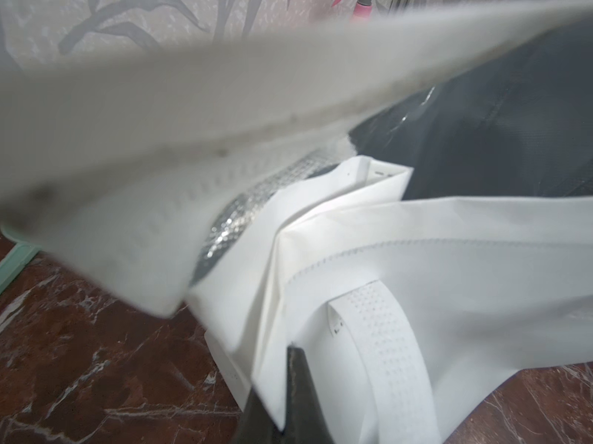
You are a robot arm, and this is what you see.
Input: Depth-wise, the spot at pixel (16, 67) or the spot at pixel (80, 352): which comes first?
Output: the spot at pixel (80, 352)
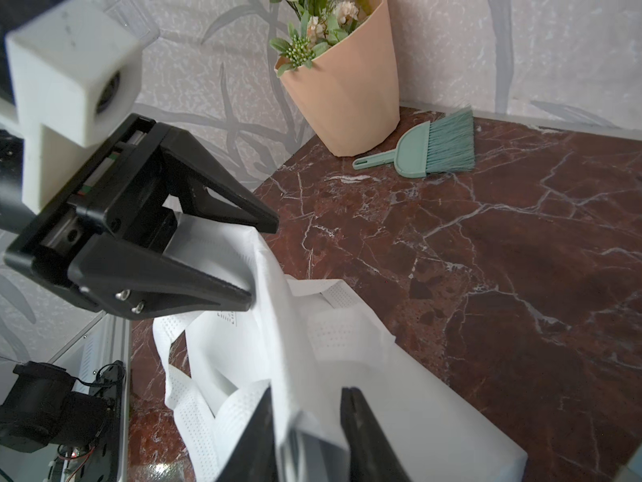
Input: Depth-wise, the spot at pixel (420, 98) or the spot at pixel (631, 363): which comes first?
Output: the spot at pixel (631, 363)
